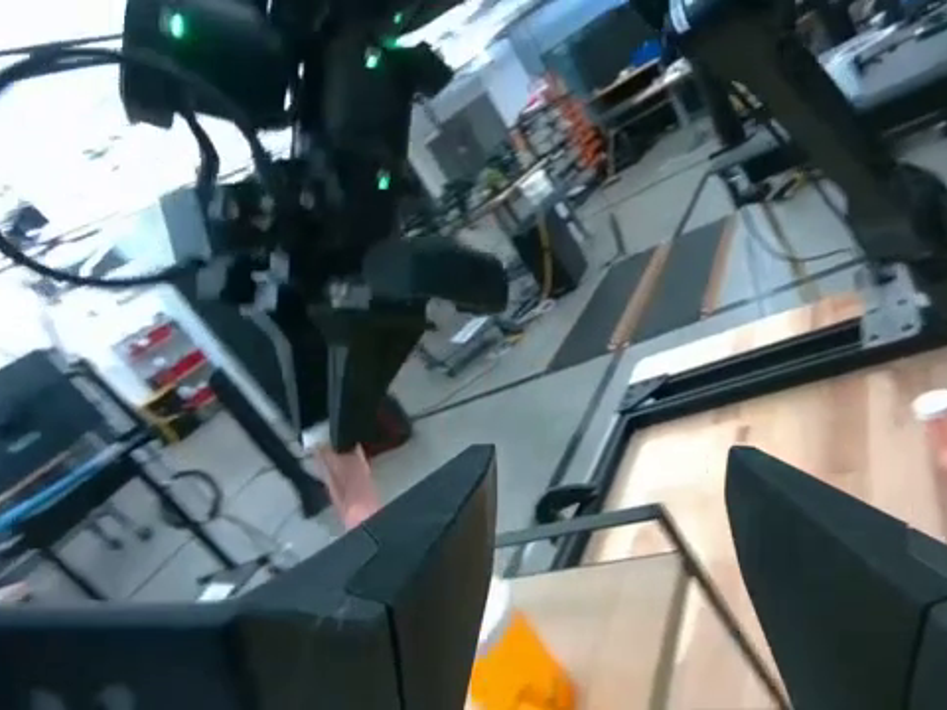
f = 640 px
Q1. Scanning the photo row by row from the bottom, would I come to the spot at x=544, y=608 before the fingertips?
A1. yes

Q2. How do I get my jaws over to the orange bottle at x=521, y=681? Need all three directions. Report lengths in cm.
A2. left 2.5 / down 16.7 / forward 11.3

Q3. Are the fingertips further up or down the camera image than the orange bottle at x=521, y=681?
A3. up

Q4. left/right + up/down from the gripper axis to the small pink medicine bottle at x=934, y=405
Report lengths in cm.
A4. right 25.9 / down 12.9

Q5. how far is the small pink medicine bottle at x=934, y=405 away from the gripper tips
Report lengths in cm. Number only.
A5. 43.1

